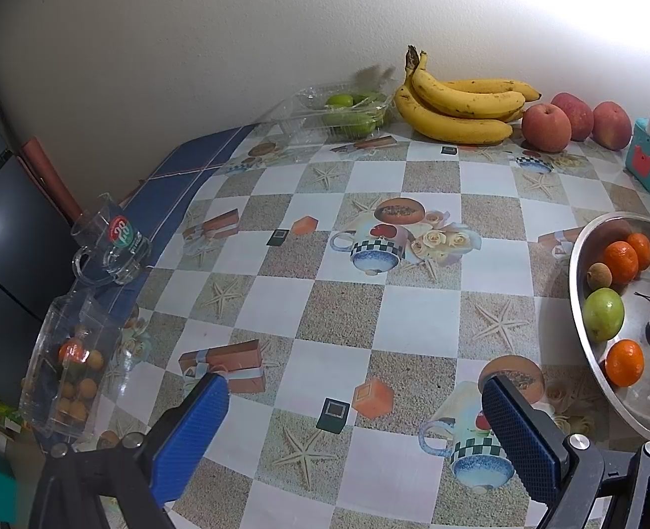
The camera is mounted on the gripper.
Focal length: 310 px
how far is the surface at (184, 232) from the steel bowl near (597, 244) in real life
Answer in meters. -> Roughly 0.492 meters in a straight line.
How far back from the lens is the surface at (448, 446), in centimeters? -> Depth: 16.4 centimeters.
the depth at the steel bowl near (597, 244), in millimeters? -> Depth: 198 millimeters.
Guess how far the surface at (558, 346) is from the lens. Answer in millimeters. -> It's about 178 millimeters away.
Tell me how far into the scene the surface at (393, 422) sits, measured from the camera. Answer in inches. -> 7.3 inches from the camera.
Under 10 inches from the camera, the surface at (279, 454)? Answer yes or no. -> Yes.
